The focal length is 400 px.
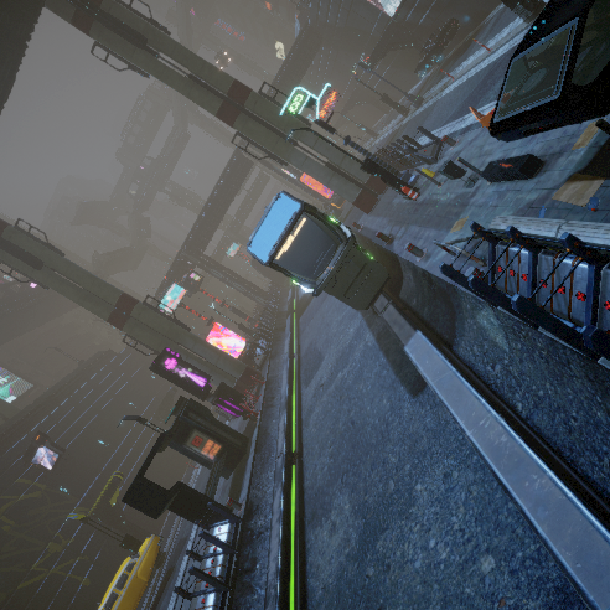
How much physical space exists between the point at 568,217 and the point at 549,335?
2.42 m

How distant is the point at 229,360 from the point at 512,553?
20.5 m

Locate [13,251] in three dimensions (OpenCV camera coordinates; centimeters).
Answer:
(-1758, -325, 2225)

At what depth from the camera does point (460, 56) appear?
980 inches

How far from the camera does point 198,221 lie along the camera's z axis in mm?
43634

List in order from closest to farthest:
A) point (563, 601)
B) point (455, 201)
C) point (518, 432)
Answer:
point (563, 601), point (518, 432), point (455, 201)

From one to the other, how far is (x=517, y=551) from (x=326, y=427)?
29.0 feet

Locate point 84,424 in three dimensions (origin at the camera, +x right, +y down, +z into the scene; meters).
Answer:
(-18.26, 9.86, 31.58)

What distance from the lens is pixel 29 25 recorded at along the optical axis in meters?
18.5

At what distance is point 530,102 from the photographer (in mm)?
6030

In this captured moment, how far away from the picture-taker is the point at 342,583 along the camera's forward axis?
8.84 metres

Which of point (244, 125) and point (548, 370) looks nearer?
point (548, 370)

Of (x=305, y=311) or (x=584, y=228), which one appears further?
(x=305, y=311)

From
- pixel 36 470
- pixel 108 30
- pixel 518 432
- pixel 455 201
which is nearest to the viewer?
pixel 518 432

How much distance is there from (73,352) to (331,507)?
55.9 m

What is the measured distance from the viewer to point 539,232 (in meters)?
5.95

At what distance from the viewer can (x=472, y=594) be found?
6.12 metres

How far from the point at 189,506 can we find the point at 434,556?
34.4 ft

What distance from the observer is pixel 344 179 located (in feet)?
72.9

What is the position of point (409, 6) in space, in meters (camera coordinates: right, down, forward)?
(7.02, -20.34, 27.12)

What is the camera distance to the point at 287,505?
41.4 feet

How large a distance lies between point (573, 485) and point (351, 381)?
30.8 ft

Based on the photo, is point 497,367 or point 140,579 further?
point 140,579
